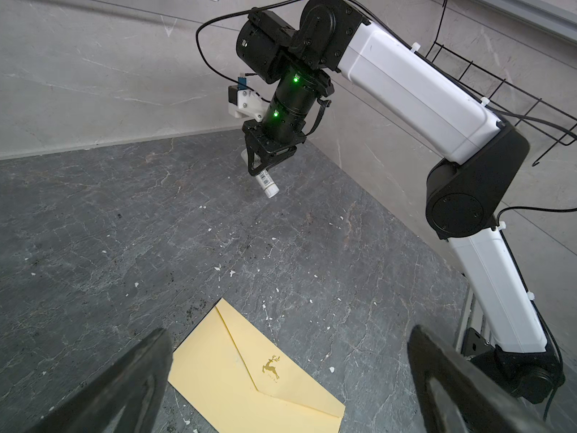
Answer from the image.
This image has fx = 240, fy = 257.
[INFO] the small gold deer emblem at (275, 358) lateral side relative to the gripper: left
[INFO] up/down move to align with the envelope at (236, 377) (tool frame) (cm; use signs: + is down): 23.1
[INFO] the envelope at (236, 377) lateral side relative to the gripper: left
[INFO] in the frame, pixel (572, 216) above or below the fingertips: above
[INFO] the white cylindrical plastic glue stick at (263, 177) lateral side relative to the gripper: left
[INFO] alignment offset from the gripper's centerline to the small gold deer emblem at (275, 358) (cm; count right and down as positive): -1.9, 24.2
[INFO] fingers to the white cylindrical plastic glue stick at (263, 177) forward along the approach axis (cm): 37.9
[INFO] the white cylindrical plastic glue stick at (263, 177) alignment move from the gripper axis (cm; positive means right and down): -4.7, 7.8
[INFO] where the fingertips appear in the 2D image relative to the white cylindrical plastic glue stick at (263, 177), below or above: below
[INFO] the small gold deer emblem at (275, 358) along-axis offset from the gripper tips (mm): 151
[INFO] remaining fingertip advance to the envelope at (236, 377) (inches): 4.7
